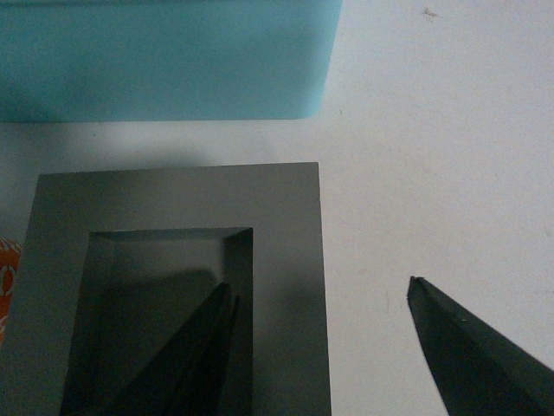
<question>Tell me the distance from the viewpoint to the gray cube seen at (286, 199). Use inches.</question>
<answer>Looks like 3.9in.</answer>
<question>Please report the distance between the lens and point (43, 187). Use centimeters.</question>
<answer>Roughly 10.5cm from the viewpoint.</answer>
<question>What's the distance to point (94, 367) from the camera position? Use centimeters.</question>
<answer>The depth is 9.8cm.</answer>
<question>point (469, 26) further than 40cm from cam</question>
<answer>No</answer>
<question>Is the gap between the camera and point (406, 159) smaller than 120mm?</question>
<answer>No</answer>
